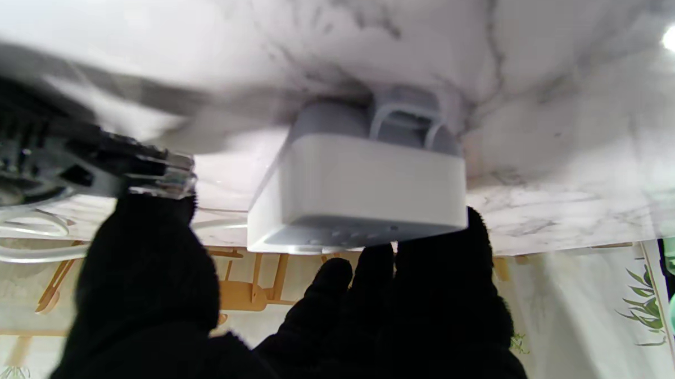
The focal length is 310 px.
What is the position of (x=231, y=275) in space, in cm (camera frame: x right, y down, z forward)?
(-22.0, 17.8, 62.6)

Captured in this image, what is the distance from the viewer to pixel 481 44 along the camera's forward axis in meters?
0.06

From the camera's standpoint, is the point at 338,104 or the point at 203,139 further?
the point at 203,139

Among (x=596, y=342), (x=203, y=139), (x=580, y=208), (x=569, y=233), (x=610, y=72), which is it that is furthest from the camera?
(x=596, y=342)

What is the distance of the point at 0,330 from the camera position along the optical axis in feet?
1.73

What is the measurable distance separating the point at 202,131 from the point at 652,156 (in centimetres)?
14.9

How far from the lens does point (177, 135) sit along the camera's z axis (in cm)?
9.6

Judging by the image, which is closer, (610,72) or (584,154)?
(610,72)

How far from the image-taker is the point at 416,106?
0.07m

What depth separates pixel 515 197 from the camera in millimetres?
157

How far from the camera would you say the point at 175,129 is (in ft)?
0.30

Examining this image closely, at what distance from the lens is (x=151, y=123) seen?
0.09 meters

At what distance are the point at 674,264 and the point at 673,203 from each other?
17.8cm

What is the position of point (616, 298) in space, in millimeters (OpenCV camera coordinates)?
(658, 257, 716)

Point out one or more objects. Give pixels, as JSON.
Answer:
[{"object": "black connector", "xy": [149, 171]}, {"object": "adapter", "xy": [356, 191]}]

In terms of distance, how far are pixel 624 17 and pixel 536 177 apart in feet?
0.28

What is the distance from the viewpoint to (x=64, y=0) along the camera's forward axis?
0.163ft

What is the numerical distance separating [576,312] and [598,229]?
66.8 centimetres
